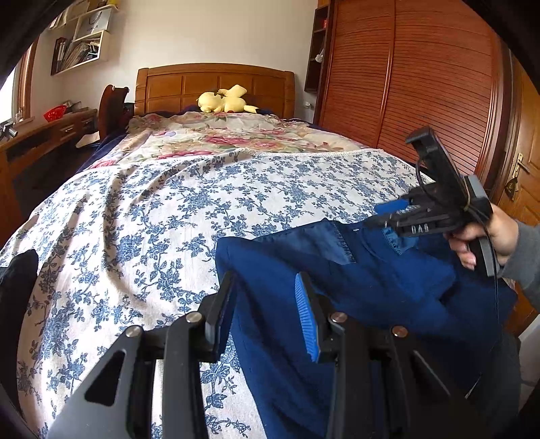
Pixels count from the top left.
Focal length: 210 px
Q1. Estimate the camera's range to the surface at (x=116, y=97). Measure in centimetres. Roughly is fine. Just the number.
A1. 81

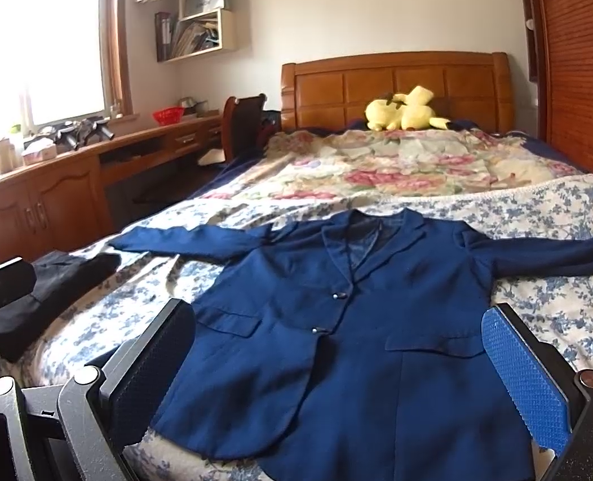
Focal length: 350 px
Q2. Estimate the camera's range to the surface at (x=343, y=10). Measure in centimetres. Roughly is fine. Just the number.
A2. 183

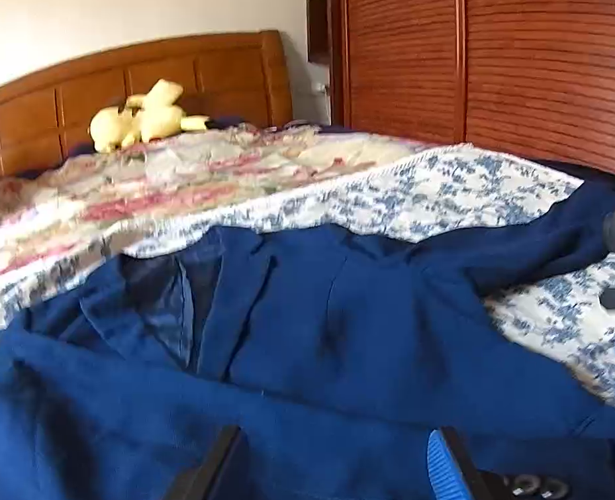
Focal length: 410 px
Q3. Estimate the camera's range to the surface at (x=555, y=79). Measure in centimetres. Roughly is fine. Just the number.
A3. 74

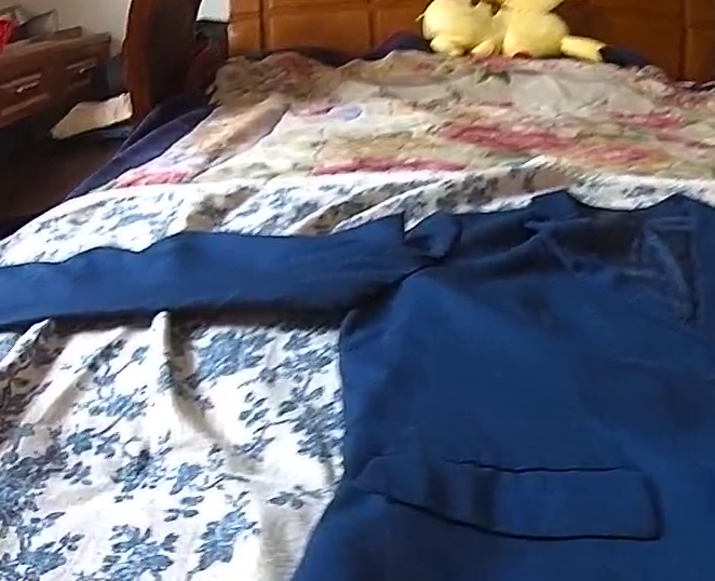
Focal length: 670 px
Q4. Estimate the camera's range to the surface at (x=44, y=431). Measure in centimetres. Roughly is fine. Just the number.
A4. 36

